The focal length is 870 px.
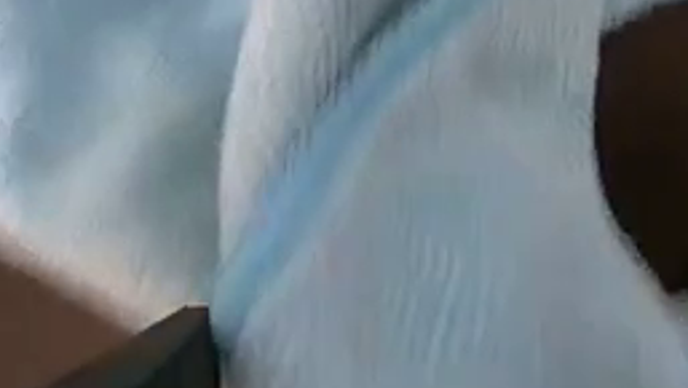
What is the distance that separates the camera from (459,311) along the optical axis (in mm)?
109

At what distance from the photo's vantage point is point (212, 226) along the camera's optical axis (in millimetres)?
128

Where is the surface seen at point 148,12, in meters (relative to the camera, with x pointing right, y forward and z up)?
(-0.030, 0.135, 0.028)

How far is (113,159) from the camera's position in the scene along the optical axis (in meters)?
0.13

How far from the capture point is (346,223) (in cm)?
10.8

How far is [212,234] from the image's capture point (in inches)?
5.04

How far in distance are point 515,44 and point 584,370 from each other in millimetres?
44

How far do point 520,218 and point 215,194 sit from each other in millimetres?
46

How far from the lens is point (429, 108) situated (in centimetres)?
11.0

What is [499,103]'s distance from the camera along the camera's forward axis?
0.11 meters

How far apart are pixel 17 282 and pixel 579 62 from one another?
11.8cm

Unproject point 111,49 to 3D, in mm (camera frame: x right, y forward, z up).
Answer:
(-35, 134, 22)

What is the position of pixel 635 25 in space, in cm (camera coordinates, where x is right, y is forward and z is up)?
(5.0, 14.7, 2.9)

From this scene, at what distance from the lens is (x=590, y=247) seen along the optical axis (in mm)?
115

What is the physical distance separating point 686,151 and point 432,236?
0.06 metres

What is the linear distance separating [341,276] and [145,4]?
0.06 metres

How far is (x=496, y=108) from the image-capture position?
11.3 cm

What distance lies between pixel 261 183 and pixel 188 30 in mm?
35
